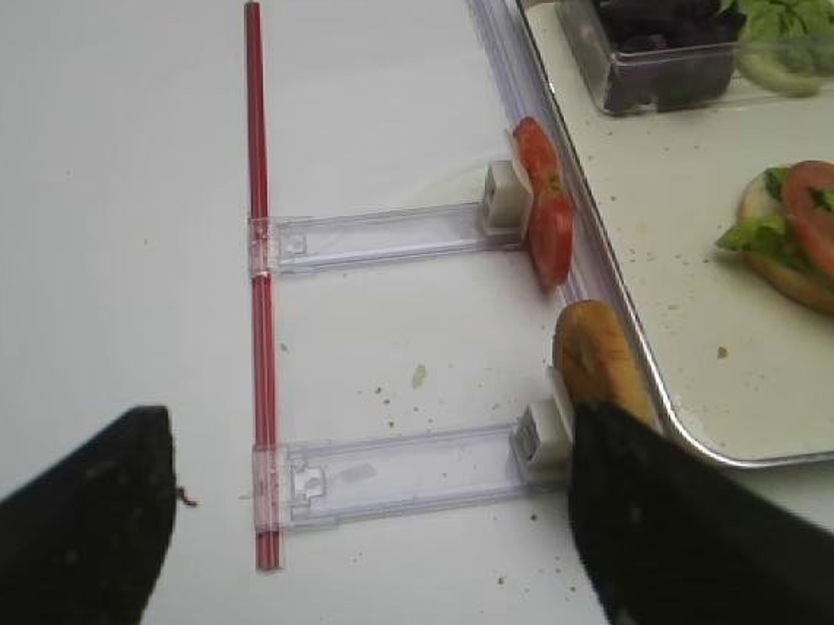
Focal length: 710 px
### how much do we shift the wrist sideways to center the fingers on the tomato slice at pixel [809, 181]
23.3cm to the right

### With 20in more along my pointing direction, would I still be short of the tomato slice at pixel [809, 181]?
no

